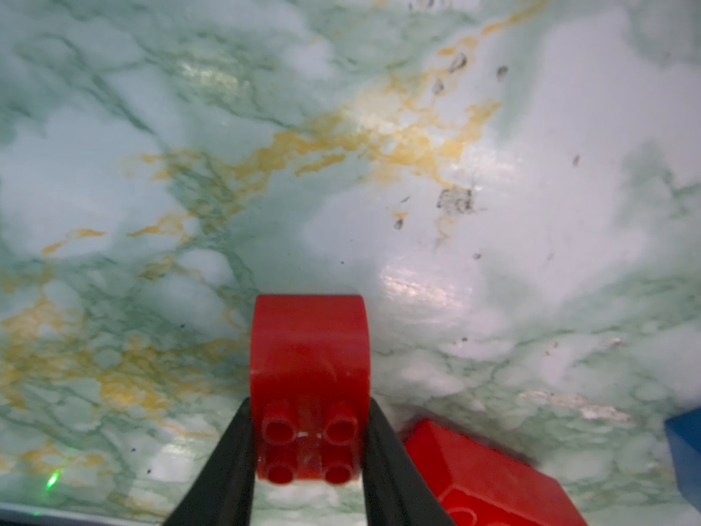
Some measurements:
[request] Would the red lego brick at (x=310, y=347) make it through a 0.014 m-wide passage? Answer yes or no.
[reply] No.
